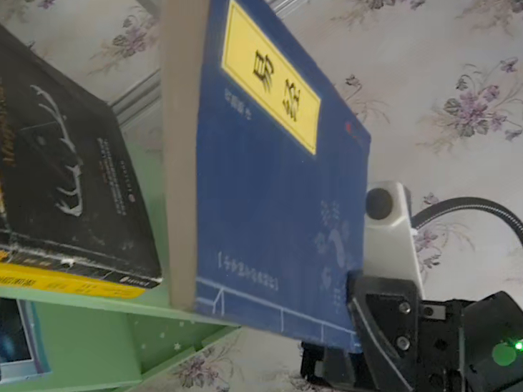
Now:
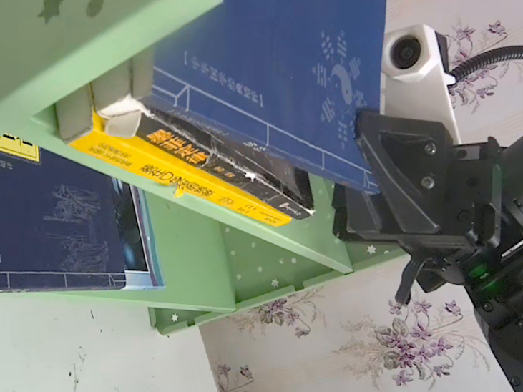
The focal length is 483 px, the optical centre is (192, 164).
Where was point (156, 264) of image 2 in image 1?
[40, 350]
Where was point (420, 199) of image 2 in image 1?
moved
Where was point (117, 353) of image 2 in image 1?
out of view
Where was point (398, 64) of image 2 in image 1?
moved
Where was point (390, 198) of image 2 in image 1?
moved
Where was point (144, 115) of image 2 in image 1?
out of view
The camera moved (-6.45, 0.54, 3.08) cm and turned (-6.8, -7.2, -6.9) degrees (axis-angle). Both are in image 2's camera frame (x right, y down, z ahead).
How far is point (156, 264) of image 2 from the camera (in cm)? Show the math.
In image 1: (40, 350)
Lens distortion: small, but non-square pixels can throw off triangulation
Depth by eye ≈ 45.9 cm
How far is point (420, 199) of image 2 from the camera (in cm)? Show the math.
In image 1: it moved, so can't triangulate
Depth by eye ≈ 28.1 cm
